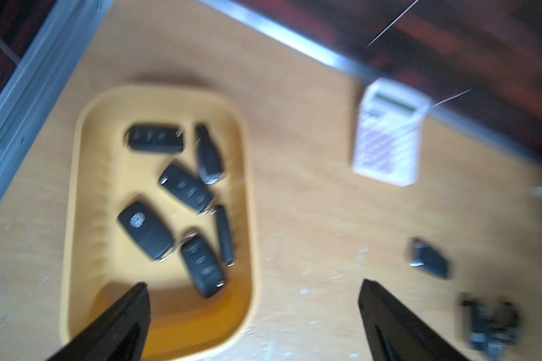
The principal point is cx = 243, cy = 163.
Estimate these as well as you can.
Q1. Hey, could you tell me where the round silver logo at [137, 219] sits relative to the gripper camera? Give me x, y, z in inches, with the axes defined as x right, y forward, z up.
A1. (-5.1, 9.7, -2.1)

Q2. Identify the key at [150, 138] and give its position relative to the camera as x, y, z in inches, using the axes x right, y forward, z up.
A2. (-5.0, 10.8, 1.4)

